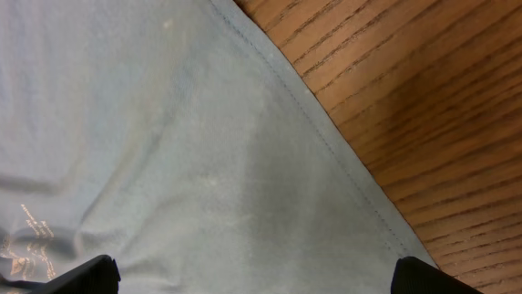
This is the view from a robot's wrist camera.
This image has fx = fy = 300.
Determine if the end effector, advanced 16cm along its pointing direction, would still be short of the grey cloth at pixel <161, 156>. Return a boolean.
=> false
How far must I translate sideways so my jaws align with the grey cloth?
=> 6.3cm to the left
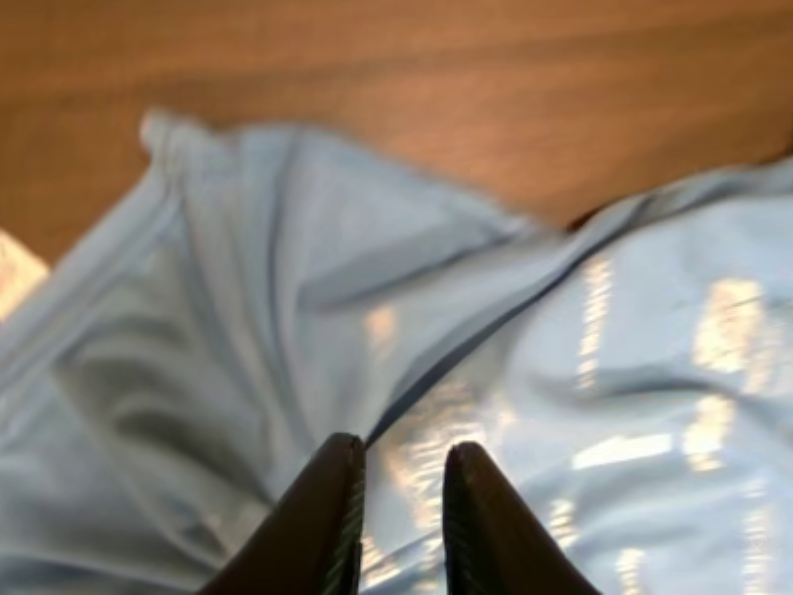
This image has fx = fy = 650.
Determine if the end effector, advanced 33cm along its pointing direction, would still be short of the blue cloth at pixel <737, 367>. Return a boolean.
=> false
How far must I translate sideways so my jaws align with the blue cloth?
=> 14.5cm to the right
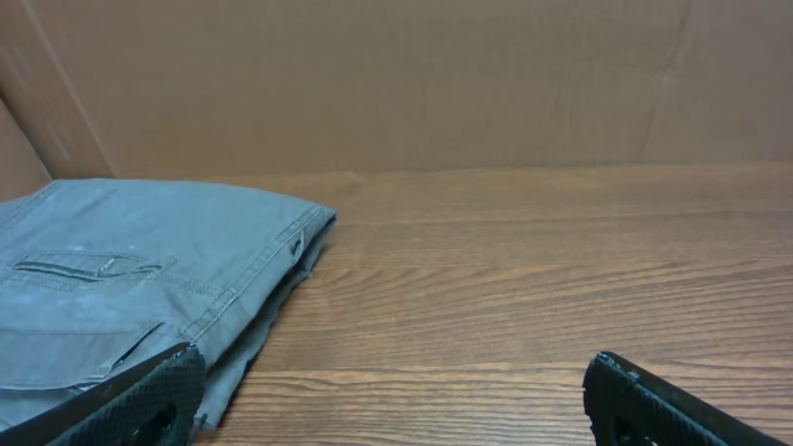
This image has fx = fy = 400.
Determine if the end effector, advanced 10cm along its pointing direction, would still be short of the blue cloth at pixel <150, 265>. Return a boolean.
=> true
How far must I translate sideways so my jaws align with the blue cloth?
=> 18.8cm to the left
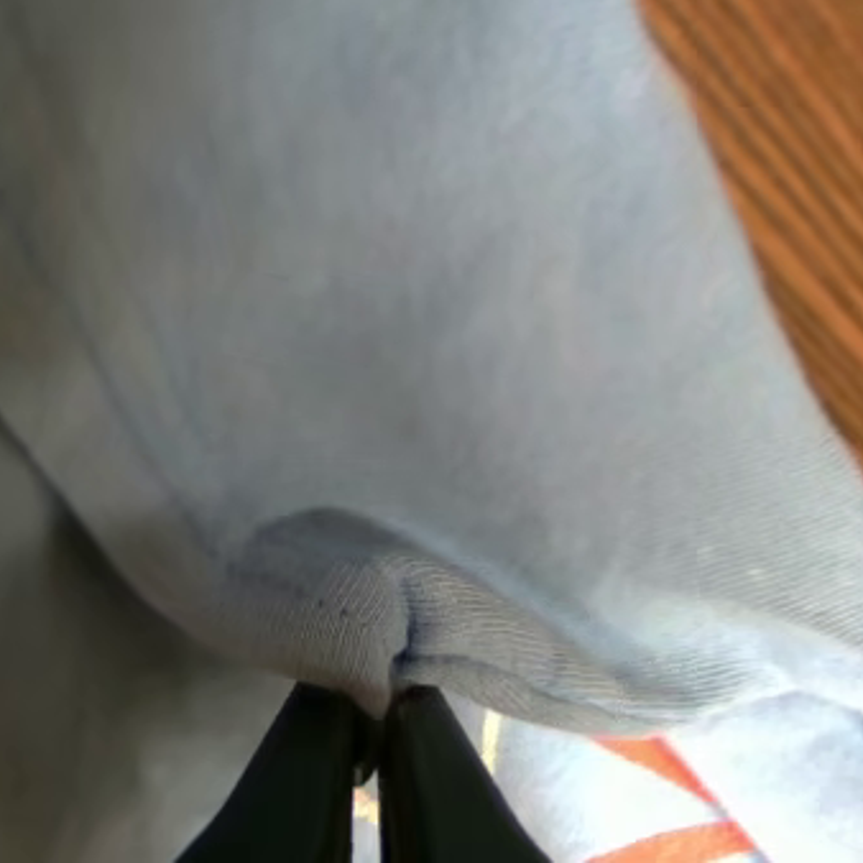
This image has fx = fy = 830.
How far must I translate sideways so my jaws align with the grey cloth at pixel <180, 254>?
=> 1.8cm to the left
